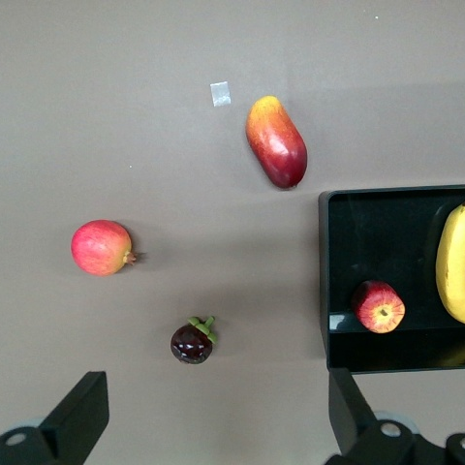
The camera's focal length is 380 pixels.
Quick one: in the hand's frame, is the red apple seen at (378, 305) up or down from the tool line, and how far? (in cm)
down 6.1
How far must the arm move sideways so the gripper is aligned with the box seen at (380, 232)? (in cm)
right 20.9
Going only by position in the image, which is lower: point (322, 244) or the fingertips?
The fingertips
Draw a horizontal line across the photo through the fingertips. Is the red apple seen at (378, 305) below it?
No
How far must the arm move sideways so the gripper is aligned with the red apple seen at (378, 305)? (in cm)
right 19.1
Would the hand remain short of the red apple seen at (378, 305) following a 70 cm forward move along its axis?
No
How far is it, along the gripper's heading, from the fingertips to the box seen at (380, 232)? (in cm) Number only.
38.9
